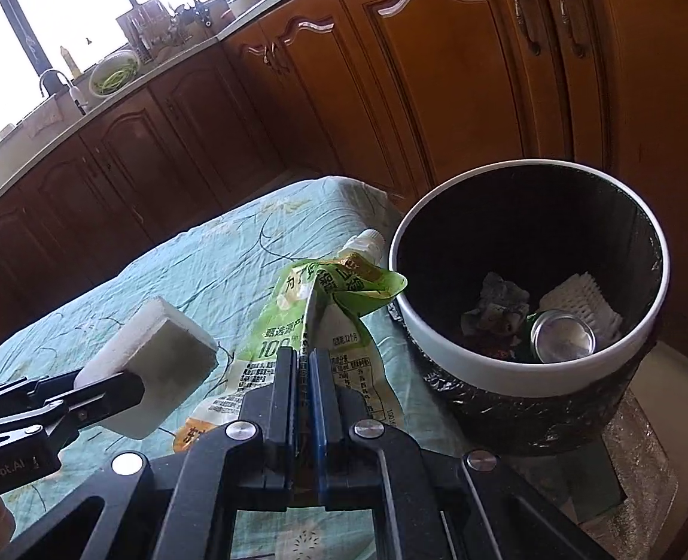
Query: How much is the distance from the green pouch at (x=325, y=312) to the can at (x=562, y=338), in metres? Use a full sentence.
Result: A straight line from the green pouch at (x=325, y=312) to the can at (x=562, y=338) would be 0.178 m long.
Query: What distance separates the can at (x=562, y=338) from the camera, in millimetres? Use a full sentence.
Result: The range from the camera to the can at (x=562, y=338) is 219 mm.
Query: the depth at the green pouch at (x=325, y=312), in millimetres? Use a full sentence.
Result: The z-distance from the camera to the green pouch at (x=325, y=312) is 143 mm.
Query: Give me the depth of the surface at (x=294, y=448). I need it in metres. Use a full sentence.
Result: Along the camera's viewing axis, the surface at (x=294, y=448) is 0.077 m out.
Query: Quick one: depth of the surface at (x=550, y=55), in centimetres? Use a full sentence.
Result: From the viewpoint of this photo, the surface at (x=550, y=55) is 38.3 cm away.
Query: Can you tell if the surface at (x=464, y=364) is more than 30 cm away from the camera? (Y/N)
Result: N
